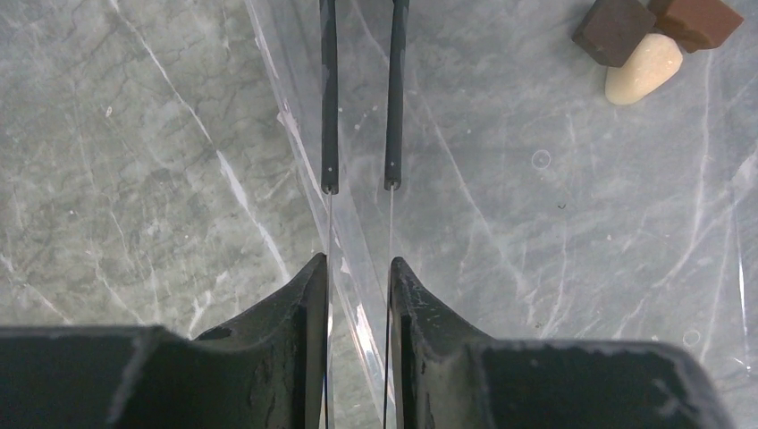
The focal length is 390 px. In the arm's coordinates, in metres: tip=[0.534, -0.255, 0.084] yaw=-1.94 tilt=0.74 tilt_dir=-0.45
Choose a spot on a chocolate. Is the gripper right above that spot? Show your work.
Chocolate: pixel (698, 22)
Where the gripper would land: (358, 231)
Gap right in the image ~ 0.156 m
Gap up in the image ~ 0.104 m
Image right, in the arm's axes = (cos(yaw), sin(yaw)) = (cos(-1.94), sin(-1.94)) = (-0.361, -0.933)
Image up, in the arm's axes = (-sin(yaw), cos(yaw)) = (0.933, -0.361)
Move = gap right * image right + gap up * image up = 0.156 * (-0.361, -0.933) + 0.104 * (0.933, -0.361) = (0.041, -0.183) m
New position = tip + move = (0.534, -0.255) + (0.041, -0.183) = (0.575, -0.438) m
Length of the move = sqrt(0.041**2 + (-0.183)**2) = 0.188 m
Lined up (within 0.02 m)? 0.188 >= 0.02, so no
